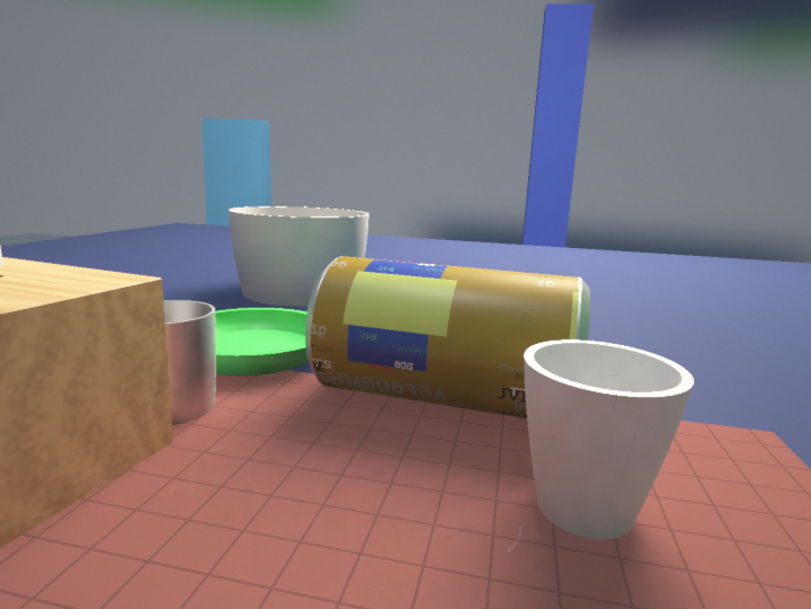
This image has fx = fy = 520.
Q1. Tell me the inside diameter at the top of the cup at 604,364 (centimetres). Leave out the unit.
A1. 4

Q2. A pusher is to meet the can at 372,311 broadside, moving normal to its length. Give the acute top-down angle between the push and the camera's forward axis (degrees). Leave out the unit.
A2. 16

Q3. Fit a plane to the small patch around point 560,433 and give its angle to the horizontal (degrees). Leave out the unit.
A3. 80

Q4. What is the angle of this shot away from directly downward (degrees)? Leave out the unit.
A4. 76

